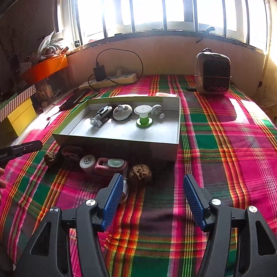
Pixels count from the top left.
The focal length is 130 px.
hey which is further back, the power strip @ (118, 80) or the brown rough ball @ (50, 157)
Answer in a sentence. The more distant is the power strip.
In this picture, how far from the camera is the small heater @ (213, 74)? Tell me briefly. Roughly 0.307 metres from the viewpoint.
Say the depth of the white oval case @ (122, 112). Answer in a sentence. It's roughly 0.273 metres from the lens.
